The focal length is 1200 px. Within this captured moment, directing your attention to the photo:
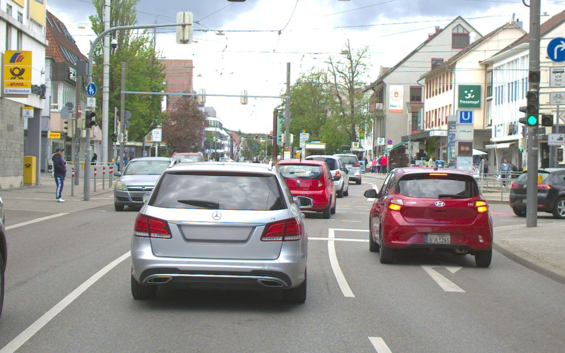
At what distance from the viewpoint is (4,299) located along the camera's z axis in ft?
34.2

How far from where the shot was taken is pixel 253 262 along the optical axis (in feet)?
37.4

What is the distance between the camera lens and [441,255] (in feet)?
57.9

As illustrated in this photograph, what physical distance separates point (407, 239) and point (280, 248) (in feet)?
21.2

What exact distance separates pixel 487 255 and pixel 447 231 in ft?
2.80

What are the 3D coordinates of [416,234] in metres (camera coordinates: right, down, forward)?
(1.95, 0.84, 17.56)

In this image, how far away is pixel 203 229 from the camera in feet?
37.5

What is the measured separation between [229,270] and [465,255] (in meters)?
7.20

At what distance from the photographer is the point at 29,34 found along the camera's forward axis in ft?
156

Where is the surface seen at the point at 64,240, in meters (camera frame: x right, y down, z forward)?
(-3.77, 1.10, 20.81)

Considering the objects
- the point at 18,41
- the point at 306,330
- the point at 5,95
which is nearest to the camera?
the point at 306,330

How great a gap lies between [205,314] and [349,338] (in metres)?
1.79

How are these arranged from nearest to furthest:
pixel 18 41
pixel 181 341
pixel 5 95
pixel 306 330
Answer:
pixel 181 341, pixel 306 330, pixel 5 95, pixel 18 41

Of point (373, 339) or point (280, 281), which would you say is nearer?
point (373, 339)

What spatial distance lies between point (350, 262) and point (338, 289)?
378 cm

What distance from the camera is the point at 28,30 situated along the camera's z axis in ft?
155

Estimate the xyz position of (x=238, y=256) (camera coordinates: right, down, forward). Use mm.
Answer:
(-417, 753, 11376)

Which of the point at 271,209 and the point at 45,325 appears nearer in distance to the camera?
the point at 45,325

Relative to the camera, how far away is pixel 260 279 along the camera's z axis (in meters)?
11.4

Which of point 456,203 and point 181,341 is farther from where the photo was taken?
point 456,203

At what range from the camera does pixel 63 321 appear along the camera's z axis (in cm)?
1095

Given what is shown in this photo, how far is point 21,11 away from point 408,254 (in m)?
31.9

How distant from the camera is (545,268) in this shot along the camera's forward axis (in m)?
17.9
